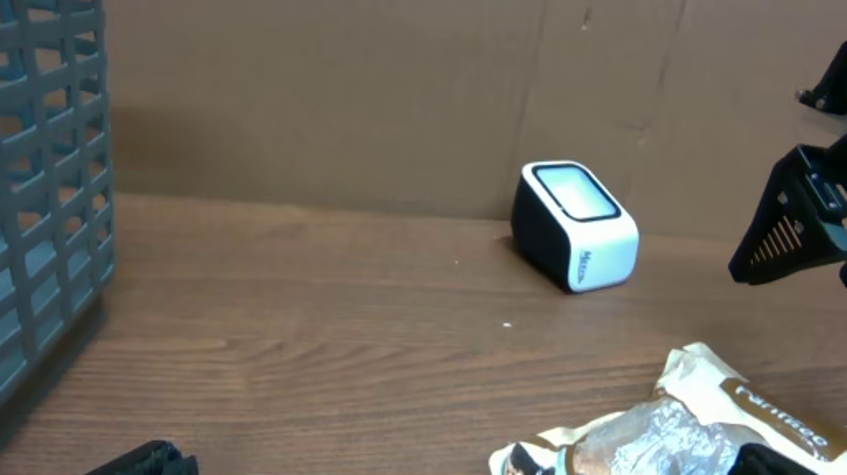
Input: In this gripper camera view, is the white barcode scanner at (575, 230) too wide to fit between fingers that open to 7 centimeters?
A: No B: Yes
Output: B
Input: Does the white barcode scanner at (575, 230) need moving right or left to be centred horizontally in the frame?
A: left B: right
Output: A
